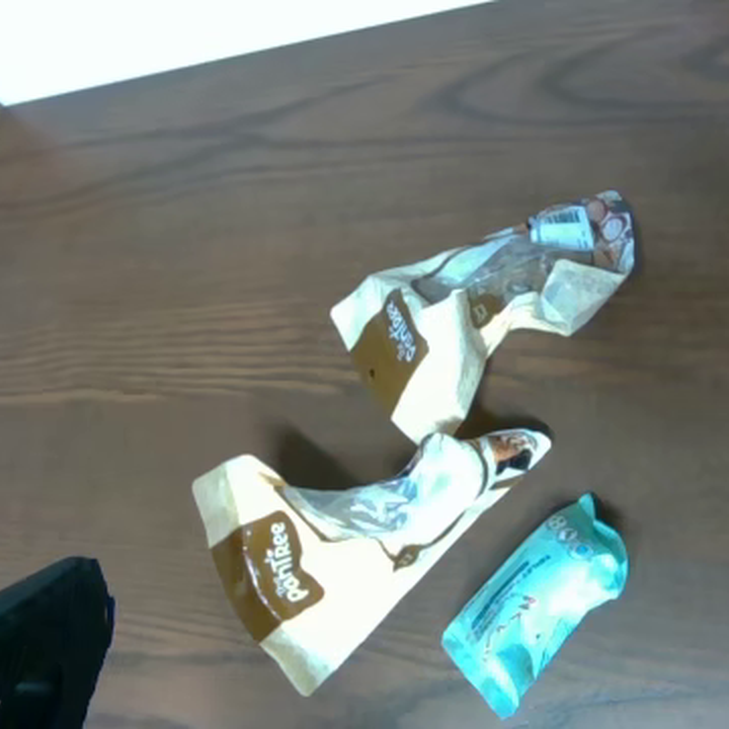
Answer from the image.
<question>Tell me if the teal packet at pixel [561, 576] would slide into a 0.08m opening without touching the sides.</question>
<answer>yes</answer>
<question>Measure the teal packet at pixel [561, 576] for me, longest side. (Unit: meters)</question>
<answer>about 0.112m</answer>
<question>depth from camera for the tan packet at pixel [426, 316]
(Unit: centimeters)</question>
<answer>about 41.9cm</answer>
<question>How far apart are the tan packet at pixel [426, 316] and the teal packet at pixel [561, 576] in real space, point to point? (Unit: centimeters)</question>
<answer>about 17.4cm</answer>
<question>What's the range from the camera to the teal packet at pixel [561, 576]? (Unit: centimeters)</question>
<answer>about 35.2cm</answer>
